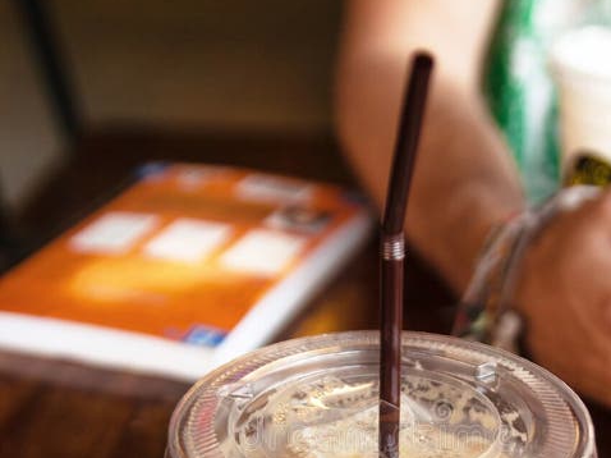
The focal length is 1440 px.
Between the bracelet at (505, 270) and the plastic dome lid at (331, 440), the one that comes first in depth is the plastic dome lid.
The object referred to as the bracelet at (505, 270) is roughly 69 mm long.
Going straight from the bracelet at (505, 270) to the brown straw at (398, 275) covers 227 mm.
